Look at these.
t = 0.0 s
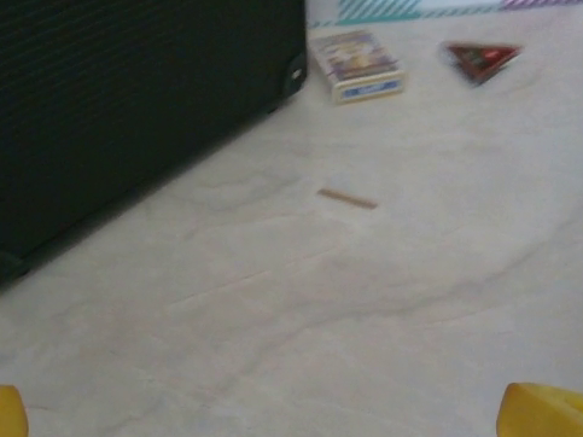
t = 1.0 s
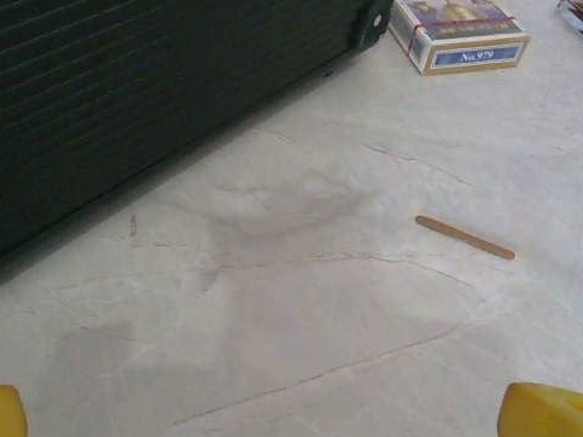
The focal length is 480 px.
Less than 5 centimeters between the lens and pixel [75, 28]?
no
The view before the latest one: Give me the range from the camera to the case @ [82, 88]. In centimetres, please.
24.3 centimeters
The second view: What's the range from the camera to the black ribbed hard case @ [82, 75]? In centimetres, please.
13.5 centimeters
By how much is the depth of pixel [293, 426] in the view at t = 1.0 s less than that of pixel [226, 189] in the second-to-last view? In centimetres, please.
18.5 centimeters
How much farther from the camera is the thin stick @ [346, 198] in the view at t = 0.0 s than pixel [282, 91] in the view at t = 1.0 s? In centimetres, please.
9.7 centimeters
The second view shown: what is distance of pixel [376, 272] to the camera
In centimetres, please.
18.3 centimeters
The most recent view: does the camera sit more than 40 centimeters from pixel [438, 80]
no
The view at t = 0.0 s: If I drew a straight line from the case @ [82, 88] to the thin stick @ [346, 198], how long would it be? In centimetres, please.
17.3 centimeters
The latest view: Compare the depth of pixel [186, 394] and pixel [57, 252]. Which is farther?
pixel [57, 252]
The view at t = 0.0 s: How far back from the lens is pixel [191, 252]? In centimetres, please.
29.1 centimeters
